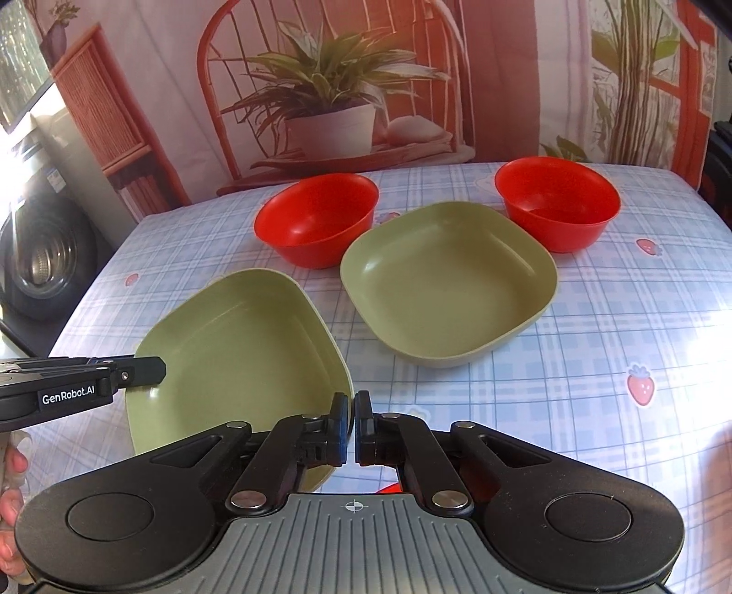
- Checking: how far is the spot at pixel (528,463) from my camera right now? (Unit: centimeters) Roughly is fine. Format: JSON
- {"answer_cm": 7}
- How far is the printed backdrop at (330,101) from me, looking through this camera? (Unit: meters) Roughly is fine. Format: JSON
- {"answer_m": 0.44}
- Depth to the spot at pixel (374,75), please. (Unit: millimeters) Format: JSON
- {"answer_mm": 406}
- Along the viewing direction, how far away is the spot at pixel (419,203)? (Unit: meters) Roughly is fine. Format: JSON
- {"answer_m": 0.35}
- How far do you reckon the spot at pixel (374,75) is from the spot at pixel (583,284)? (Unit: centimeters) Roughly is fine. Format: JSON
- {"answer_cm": 40}
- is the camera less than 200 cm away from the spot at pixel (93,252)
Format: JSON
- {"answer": true}
